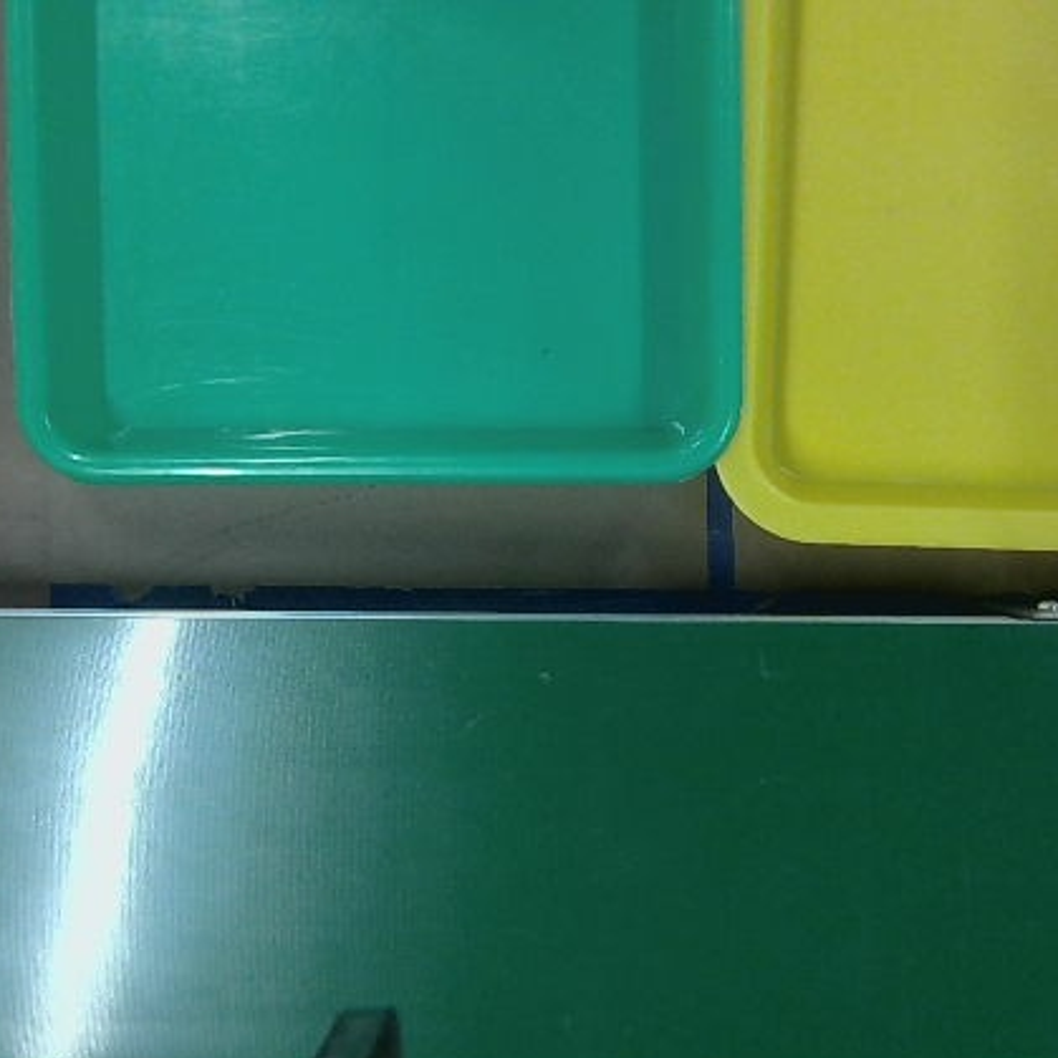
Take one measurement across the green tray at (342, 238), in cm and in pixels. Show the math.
True span: about 24.6 cm
Edge pixels: (13, 241), (738, 241)
Span in the image = 738 - 13 = 725 px
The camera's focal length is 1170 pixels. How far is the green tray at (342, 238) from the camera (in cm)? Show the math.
Depth = focal length * true span / span in the image = 1170 * 24.6 / 725 = 39.7 cm
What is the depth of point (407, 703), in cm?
36.9
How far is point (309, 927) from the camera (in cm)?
37.3
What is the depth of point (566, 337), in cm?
42.5
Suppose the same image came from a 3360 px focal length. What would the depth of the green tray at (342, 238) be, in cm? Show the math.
Depth = focal length * true span / span in the image = 3360 * 24.6 / 725 = 114.0 cm
